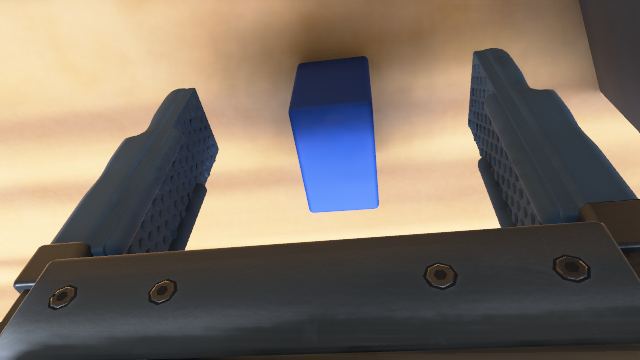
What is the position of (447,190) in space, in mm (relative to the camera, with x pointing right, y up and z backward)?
(67, -6, -220)

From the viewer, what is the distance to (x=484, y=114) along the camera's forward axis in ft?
0.421

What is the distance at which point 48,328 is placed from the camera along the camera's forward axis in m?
0.065

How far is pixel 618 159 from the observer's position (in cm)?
20.3

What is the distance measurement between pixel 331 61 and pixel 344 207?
0.061 meters

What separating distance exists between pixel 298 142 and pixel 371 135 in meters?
0.027

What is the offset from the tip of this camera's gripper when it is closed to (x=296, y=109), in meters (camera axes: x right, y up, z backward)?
(-0.013, -0.002, 0.003)

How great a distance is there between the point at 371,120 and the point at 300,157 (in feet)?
0.102

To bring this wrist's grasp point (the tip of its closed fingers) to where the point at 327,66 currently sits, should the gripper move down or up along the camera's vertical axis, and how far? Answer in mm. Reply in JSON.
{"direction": "up", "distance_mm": 19}

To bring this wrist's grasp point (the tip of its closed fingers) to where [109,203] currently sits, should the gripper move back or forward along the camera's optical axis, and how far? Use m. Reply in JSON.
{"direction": "back", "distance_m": 0.048}

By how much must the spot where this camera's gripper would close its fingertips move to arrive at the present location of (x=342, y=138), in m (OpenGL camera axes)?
(0.003, -0.012, -0.003)

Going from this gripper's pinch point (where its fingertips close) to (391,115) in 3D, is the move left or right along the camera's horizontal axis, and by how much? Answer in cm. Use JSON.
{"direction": "right", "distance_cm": 2.8}

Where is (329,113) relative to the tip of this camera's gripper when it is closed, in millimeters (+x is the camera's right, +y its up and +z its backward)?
(-1, -4, 4)

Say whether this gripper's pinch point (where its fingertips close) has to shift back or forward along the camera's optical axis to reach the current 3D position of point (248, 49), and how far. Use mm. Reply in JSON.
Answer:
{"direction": "forward", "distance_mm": 24}

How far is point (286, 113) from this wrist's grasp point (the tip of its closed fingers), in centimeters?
4.8

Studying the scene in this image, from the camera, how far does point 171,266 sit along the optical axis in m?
0.071

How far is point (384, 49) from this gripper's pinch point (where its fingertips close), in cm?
4.1

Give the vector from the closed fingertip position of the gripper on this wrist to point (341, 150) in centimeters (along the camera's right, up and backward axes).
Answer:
(0.3, -1.6, -0.6)

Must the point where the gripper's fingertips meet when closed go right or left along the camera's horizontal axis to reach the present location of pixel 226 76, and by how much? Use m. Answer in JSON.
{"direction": "left", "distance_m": 0.046}

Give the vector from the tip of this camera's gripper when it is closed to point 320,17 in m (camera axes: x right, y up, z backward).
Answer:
(-0.005, 0.037, -0.014)
